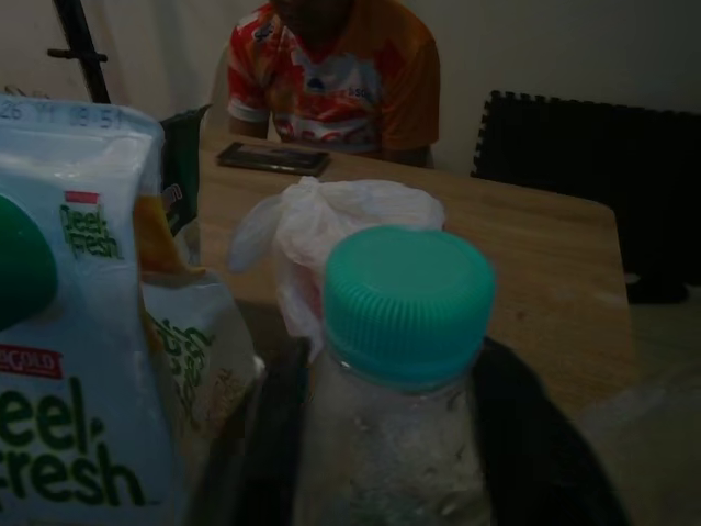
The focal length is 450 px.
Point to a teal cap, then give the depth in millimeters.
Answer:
(407,301), 67 millimeters

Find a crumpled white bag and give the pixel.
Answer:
(329,219)

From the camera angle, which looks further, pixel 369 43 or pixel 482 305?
pixel 369 43

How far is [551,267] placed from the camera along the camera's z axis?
493 mm

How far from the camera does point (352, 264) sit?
7.4 centimetres

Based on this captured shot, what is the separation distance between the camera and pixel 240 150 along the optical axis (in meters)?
0.782

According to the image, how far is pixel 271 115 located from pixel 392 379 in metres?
0.897

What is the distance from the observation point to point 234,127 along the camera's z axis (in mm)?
915

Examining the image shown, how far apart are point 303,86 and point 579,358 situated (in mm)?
673

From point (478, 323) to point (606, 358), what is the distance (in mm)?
375

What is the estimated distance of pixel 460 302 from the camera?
6.8 cm

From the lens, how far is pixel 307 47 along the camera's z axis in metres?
0.803

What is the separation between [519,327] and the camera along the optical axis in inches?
16.22

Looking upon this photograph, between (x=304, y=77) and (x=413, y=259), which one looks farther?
(x=304, y=77)

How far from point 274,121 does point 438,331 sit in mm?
888

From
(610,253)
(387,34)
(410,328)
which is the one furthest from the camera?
(387,34)

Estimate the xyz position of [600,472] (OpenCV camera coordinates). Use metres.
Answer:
(0.039, 0.033, 0.070)

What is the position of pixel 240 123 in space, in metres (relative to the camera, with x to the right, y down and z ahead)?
(-0.225, -0.285, 0.904)

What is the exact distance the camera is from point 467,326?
2.71 inches
